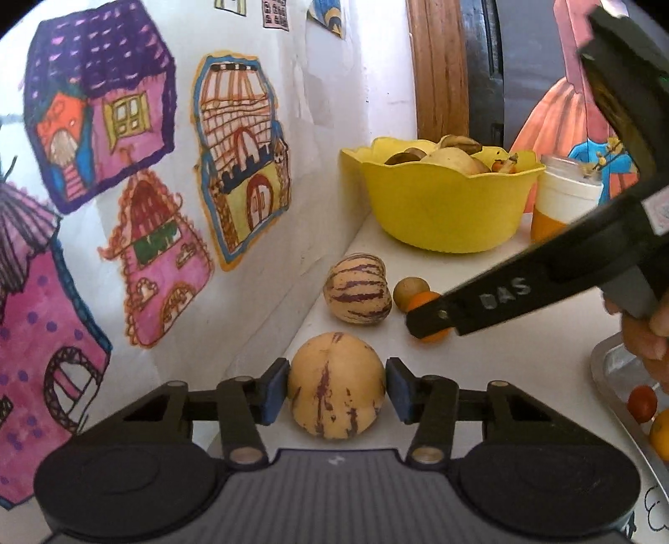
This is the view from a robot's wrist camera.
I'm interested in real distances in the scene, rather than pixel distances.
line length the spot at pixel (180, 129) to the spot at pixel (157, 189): 0.026 metres
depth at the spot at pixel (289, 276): 0.201 metres
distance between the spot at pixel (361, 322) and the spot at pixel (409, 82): 0.347 metres
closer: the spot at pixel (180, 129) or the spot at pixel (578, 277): The spot at pixel (578, 277)
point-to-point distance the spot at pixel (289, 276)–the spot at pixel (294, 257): 0.015 metres
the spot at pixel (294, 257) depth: 0.206 metres
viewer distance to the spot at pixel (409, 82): 0.348 metres
